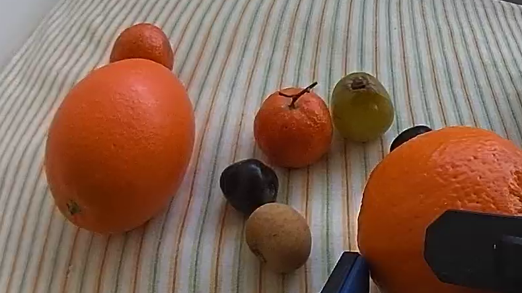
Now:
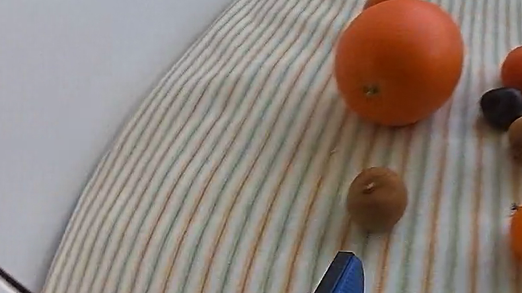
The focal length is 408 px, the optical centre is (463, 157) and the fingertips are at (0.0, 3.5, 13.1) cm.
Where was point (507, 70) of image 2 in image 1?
[258, 129]
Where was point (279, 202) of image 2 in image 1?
out of view
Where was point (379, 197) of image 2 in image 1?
out of view
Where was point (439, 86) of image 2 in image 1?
[155, 181]
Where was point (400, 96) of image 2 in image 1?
[104, 208]
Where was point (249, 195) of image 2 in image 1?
out of view
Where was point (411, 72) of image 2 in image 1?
[109, 179]
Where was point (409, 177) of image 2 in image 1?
out of view
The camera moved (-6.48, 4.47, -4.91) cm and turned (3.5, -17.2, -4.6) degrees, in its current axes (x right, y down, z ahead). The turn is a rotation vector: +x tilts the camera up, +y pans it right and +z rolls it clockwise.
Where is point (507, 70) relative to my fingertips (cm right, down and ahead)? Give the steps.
Match in image 1: (258, 129)
Lens distortion: too large to triangulate
Depth ≈ 23.9 cm
Right of the camera = (x - centre x) * depth / focal length = (507 - 463) * 23.9 / 408 = 2.6 cm
Down from the camera = (y - centre y) * depth / focal length = (70 - 157) * 23.9 / 408 = -5.1 cm
From the fingertips = (right, down, depth) - fingertips = (2.6, -5.1, 23.9) - (0.0, 3.5, 13.1) = (2.6, -8.6, 10.8) cm
Between the fingers? no
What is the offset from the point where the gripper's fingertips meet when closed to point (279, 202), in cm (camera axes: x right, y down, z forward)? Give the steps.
Match in image 1: out of view, so can't triangulate
Depth ≈ 16.9 cm
Right of the camera ≈ -8.2 cm
Down from the camera ≈ 2.0 cm
From the fingertips = (right, down, depth) - fingertips = (-8.2, 2.0, 16.9) - (0.0, 3.5, 13.1) = (-8.2, -1.5, 3.8) cm
Between the fingers? no
